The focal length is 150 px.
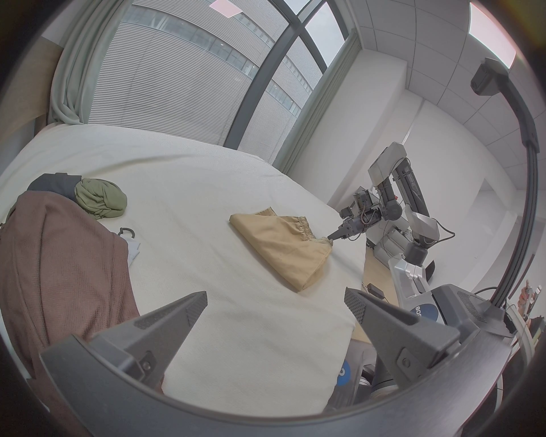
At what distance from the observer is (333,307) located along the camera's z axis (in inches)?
12.02

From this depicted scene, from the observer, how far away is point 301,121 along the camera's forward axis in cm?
169.1

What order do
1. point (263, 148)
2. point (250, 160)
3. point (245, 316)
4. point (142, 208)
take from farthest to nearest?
point (263, 148)
point (250, 160)
point (142, 208)
point (245, 316)

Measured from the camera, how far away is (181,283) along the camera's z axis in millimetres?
200

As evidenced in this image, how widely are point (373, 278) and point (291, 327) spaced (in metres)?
1.837

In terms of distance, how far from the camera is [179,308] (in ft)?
0.203

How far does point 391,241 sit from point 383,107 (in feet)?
6.511

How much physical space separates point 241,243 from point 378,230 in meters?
2.804

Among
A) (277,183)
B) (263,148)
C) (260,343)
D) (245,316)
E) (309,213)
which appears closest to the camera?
(260,343)

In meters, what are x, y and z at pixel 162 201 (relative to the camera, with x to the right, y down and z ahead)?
(-0.276, -0.044, 0.314)

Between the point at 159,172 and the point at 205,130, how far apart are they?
109.1 centimetres

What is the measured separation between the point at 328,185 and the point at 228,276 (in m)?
2.072

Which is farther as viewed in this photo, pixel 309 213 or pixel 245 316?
pixel 309 213

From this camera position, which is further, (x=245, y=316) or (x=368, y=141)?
(x=368, y=141)

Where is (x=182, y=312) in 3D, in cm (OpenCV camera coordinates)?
(-4.8, 5.0, 6.2)

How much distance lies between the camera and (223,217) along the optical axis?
391 mm

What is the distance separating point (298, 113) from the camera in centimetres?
172.0

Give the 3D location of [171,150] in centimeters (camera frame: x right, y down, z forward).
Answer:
(-50.2, -33.7, 59.5)

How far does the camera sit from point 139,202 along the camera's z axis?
0.269m

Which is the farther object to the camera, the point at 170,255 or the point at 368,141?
the point at 368,141

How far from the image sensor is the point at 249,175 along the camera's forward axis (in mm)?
827

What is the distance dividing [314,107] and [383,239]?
7.556 feet

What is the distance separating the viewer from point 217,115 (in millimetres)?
1182
